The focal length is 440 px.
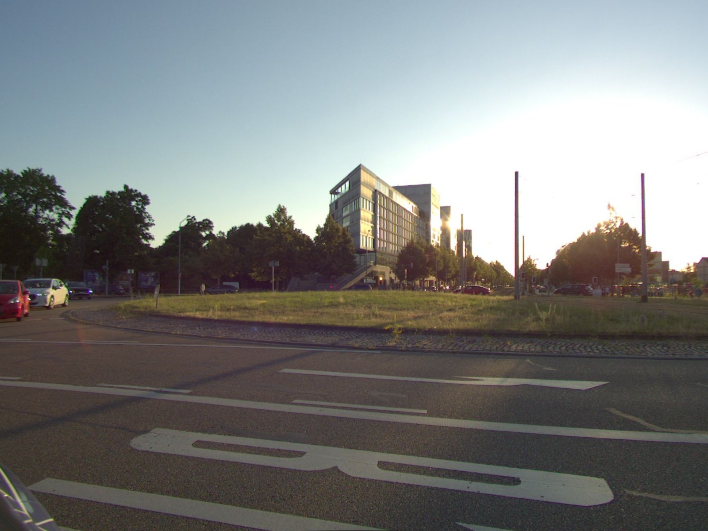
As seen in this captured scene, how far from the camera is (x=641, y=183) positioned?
98.5ft

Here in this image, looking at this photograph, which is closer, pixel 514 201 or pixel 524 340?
pixel 524 340

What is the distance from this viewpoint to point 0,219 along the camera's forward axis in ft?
225

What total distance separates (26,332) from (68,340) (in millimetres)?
2826

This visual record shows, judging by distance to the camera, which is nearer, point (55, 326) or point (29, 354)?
point (29, 354)

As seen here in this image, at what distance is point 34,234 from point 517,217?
76721 mm

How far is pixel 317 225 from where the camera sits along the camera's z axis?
72424 millimetres

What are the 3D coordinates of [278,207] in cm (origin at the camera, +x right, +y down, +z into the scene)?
(-1166, -882, 6904)

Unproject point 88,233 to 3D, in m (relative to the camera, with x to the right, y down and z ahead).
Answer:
(-39.06, -4.58, 65.39)

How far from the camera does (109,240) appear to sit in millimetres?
62995

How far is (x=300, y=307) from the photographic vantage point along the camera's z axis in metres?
18.1

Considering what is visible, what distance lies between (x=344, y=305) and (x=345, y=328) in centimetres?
795

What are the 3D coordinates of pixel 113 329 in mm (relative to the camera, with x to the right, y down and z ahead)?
(-6784, 1764, 12567)

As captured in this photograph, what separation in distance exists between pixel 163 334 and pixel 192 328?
3.42ft

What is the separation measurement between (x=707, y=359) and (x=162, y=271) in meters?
78.3

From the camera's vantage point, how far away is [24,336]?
11090mm

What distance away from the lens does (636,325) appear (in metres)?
10.7

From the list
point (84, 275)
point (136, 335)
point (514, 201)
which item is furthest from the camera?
point (84, 275)

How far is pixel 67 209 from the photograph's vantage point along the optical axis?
79.4 m

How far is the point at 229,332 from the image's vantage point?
11.2m

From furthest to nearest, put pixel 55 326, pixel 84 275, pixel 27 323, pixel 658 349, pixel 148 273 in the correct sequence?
pixel 148 273
pixel 84 275
pixel 27 323
pixel 55 326
pixel 658 349

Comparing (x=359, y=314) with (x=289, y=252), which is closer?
(x=359, y=314)

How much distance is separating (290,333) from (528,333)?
5606 millimetres
